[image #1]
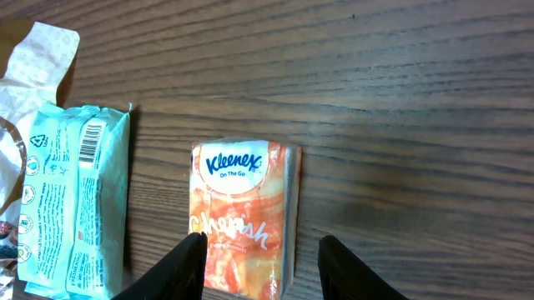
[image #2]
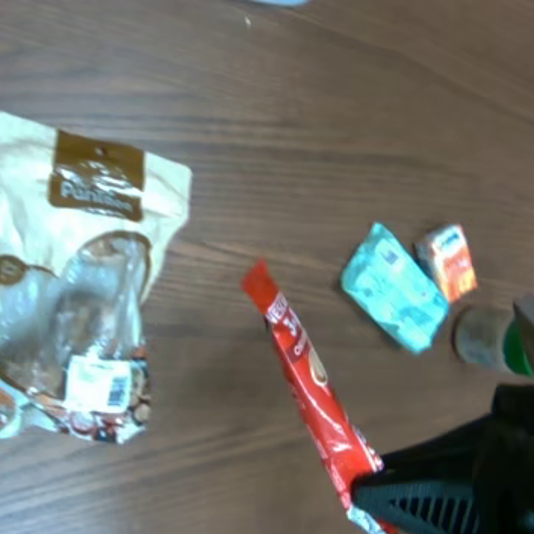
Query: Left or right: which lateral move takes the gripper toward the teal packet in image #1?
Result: left
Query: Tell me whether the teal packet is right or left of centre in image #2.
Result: right
